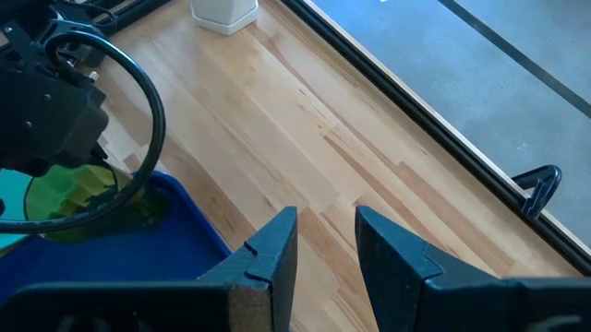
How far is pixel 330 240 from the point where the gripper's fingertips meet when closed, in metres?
0.356

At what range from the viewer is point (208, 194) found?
465 mm

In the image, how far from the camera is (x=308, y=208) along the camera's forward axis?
1.526 ft

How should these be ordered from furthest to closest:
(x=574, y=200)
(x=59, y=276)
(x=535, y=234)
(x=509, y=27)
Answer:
1. (x=509, y=27)
2. (x=574, y=200)
3. (x=535, y=234)
4. (x=59, y=276)

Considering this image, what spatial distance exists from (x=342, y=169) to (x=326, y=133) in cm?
6.7

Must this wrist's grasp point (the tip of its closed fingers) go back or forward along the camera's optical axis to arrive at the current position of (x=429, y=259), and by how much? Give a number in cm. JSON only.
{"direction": "back", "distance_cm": 4.2}

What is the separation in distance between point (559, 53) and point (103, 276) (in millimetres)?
2280

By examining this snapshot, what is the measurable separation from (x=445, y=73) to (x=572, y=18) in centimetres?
92.1

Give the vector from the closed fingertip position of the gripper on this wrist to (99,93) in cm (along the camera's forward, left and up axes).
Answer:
(10.2, 15.3, 7.1)

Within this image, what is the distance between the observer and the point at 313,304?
0.422 m

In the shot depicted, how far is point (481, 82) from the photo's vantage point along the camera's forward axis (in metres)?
1.584

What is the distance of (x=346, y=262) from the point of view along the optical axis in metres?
0.442

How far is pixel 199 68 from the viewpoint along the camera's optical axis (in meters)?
0.537

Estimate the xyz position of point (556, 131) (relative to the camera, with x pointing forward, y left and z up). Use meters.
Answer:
(1.513, -1.300, 0.184)

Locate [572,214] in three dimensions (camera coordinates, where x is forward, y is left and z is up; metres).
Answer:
(1.372, -1.251, -0.216)

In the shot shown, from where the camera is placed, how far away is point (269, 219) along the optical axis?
1.500 ft

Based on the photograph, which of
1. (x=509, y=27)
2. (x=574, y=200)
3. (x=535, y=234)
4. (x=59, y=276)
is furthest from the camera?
(x=509, y=27)

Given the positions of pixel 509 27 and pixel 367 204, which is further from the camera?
pixel 509 27

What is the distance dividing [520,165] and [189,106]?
1.556 meters

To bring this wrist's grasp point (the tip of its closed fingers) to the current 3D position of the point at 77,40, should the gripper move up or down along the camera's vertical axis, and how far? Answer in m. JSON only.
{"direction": "up", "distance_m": 0.119}

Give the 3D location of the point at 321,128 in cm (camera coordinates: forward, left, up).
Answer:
(50.9, -3.6, 6.6)

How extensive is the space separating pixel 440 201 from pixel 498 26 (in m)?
1.766

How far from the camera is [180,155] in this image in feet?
1.586

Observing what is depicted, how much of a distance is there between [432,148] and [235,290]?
1.724 feet

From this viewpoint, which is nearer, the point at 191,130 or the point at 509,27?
the point at 191,130

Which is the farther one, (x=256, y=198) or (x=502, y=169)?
(x=502, y=169)

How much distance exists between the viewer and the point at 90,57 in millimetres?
250
